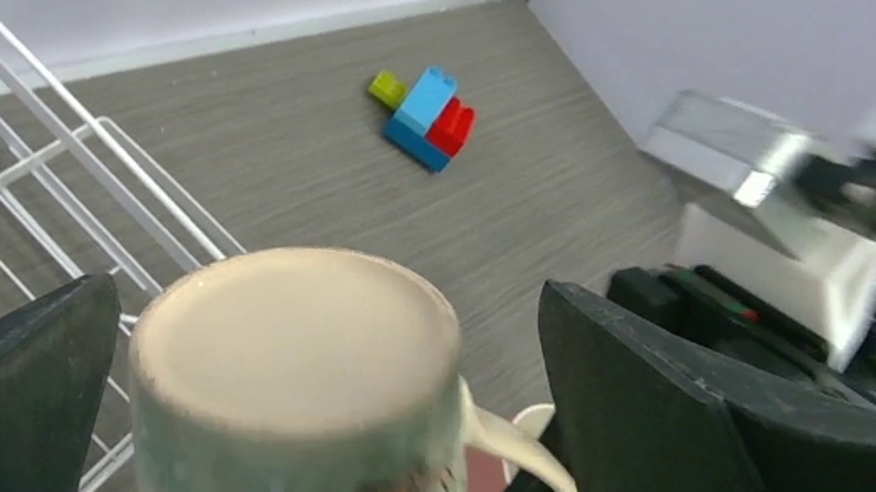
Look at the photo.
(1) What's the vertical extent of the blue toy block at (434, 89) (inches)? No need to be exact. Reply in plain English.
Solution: In this pose, the height of the blue toy block at (434, 89) is 2 inches.
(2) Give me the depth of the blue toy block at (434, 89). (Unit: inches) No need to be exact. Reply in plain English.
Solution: The blue toy block at (434, 89) has a depth from the camera of 25 inches.
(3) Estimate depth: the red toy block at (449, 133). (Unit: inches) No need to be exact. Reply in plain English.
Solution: The distance between the lens and the red toy block at (449, 133) is 25 inches.
